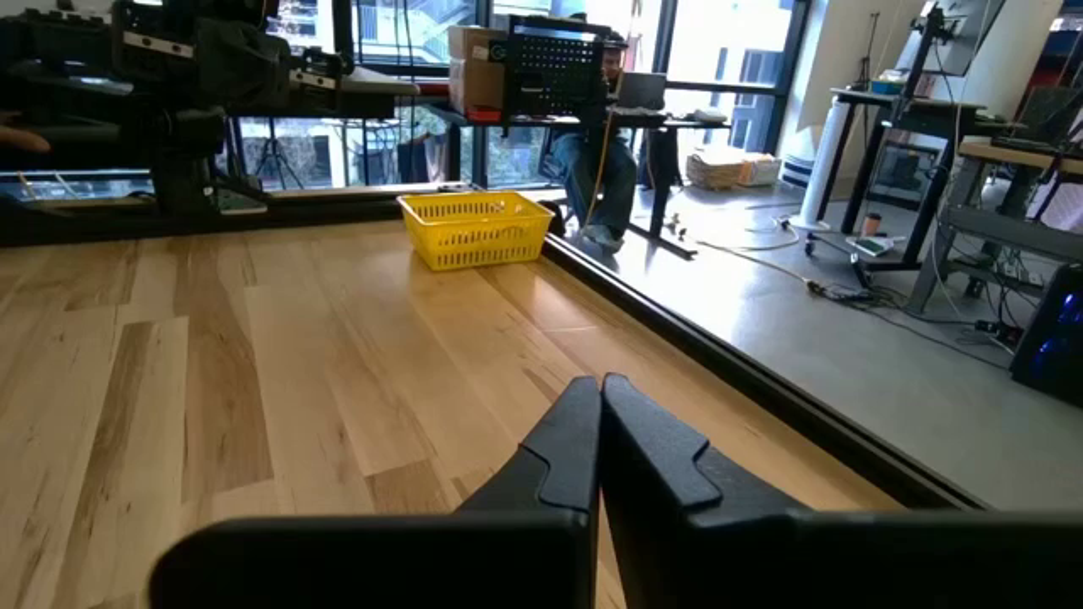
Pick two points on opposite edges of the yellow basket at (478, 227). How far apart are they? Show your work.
True size ≈ 15.3 cm
Edges: (408, 234), (547, 226)
Apparent size = √((547 − 408)² + (234 − 226)²) = 139 px
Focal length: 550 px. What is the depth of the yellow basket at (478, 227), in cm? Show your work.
Depth = focal length × true size ÷ apparent size = 550 × 15.3 ÷ 139 = 60.5 cm
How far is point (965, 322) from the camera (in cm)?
273.8
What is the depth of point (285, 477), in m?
0.30
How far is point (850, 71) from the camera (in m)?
5.28
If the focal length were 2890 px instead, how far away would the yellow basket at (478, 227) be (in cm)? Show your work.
Depth = focal length × true size ÷ apparent size = 2890 × 15.3 ÷ 139 = 318.1 cm
